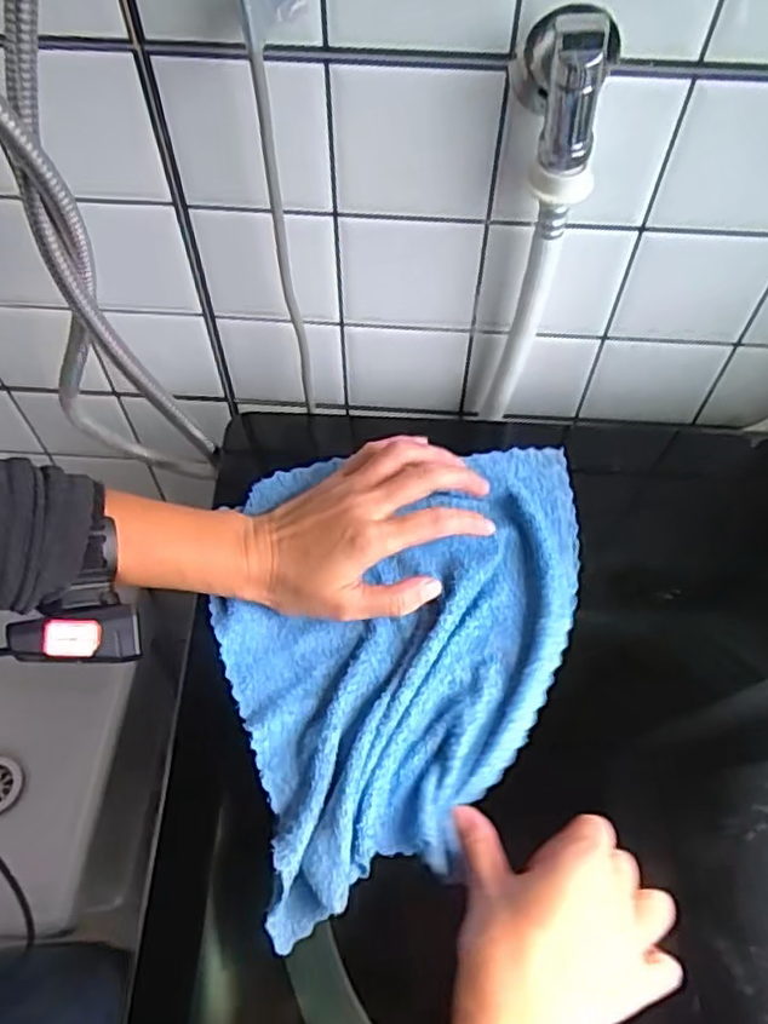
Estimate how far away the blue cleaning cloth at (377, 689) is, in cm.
48.0
